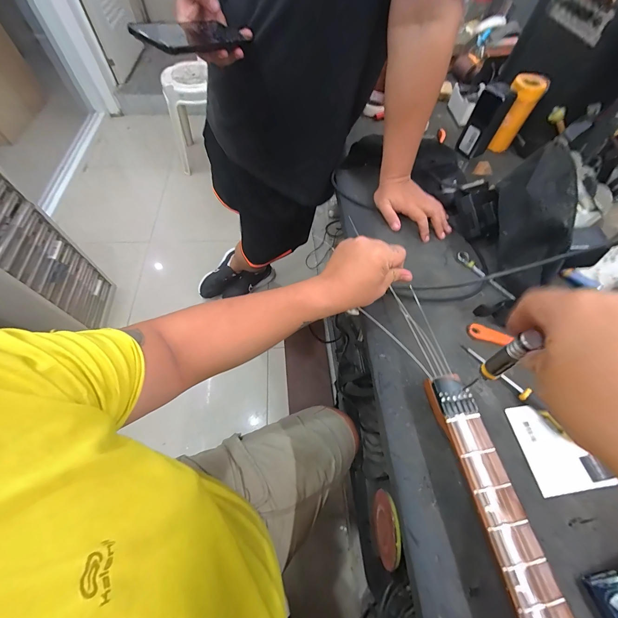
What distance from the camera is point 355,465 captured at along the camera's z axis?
2.247 ft

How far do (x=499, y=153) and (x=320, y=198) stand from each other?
1.464 ft

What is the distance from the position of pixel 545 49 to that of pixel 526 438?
0.78 meters

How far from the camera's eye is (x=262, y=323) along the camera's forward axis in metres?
0.40

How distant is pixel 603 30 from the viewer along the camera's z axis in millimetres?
497

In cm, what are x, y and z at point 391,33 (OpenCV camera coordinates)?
(11.9, -39.6, 41.3)

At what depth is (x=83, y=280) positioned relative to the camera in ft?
3.73

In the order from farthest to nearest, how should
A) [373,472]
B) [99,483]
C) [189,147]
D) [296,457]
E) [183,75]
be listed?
1. [189,147]
2. [183,75]
3. [373,472]
4. [296,457]
5. [99,483]

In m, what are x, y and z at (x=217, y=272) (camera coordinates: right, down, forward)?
(-0.408, -0.164, 1.277)

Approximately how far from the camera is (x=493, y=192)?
0.53m

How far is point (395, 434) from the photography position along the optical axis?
0.38m

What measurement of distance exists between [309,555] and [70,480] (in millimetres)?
1046

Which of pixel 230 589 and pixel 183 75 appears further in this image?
pixel 183 75

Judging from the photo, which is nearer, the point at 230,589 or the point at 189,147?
the point at 230,589

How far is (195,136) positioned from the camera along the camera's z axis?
6.327 feet

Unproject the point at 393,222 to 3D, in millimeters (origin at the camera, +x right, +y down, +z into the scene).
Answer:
(161, -163, 544)

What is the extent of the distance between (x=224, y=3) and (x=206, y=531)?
2.335ft

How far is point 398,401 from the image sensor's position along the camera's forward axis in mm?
393

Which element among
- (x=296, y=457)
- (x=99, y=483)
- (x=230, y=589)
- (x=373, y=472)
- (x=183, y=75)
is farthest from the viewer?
(x=183, y=75)

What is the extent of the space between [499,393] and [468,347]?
7.2cm

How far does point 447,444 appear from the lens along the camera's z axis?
1.184 ft

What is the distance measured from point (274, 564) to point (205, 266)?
4.706 ft

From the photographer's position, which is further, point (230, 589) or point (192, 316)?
point (192, 316)
